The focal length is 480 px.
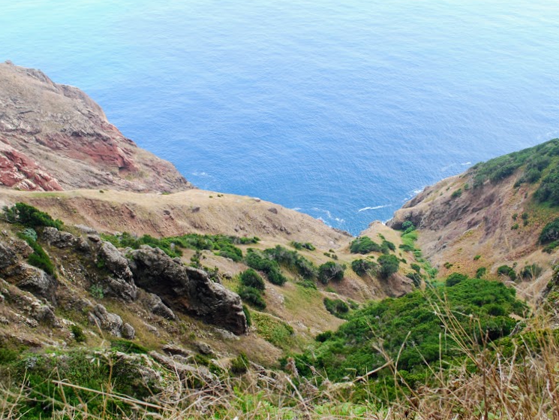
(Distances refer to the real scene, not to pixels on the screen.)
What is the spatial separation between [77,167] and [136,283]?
45.0 m

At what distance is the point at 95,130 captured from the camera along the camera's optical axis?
75213 mm

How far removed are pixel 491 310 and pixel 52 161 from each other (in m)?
55.9

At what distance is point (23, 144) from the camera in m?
63.0

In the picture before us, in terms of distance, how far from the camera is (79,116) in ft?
251

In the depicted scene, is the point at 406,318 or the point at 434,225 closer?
the point at 406,318

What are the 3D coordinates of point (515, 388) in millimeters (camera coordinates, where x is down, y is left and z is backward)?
(1730, -2300, -4581)

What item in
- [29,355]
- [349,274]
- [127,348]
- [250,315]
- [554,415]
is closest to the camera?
[554,415]

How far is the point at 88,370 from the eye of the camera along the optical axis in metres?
13.0

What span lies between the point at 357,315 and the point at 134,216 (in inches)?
985

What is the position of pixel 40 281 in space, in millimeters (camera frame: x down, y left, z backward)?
(3007, 10043, -20501)

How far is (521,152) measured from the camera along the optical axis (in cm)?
6969

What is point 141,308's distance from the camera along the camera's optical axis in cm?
2468

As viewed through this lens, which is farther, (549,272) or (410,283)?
(410,283)

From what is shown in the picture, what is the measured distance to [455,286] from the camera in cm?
4258

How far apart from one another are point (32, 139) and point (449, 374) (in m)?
72.2

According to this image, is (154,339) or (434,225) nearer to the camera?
(154,339)

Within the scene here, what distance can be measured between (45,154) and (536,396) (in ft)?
224

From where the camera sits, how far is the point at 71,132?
237 ft

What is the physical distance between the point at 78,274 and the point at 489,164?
64.1m

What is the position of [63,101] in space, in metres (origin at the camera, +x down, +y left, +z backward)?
(-17.32, 34.35, -77.05)

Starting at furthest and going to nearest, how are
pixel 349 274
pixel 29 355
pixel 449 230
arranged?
1. pixel 449 230
2. pixel 349 274
3. pixel 29 355

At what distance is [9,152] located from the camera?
181 feet
